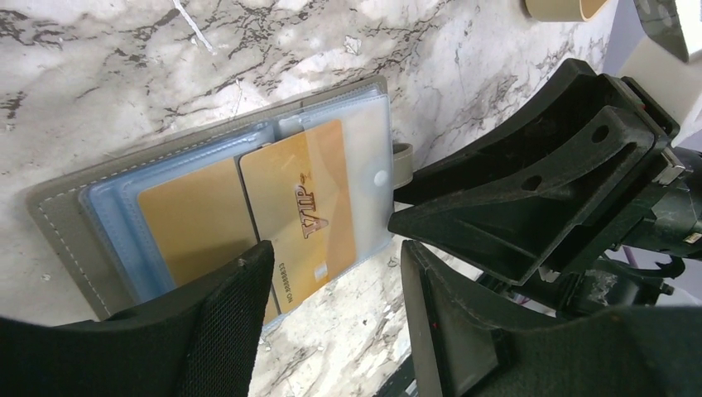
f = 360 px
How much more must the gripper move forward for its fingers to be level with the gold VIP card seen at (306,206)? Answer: Something like 2.5 cm.
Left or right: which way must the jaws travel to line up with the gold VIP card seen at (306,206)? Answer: It's left for the gold VIP card seen at (306,206).
